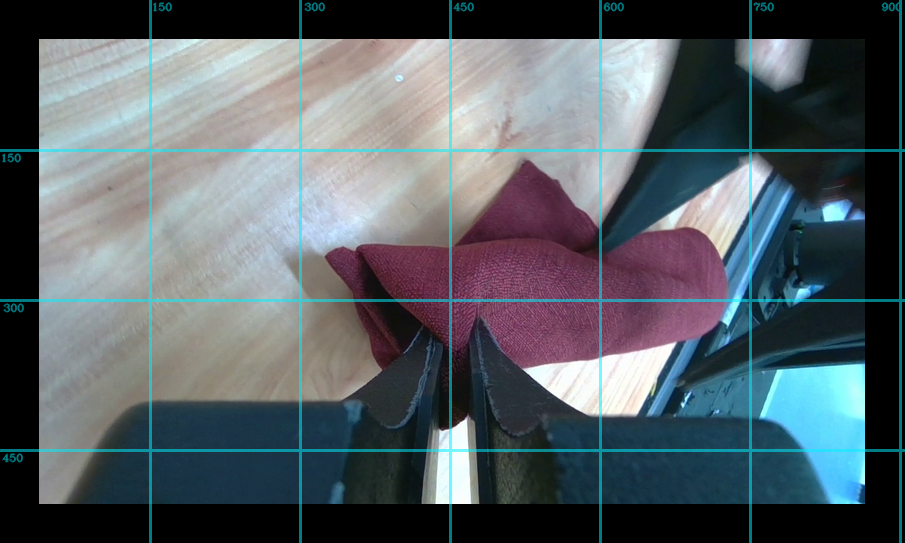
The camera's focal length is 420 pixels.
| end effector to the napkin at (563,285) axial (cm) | 2.5 |
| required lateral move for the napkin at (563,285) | right |
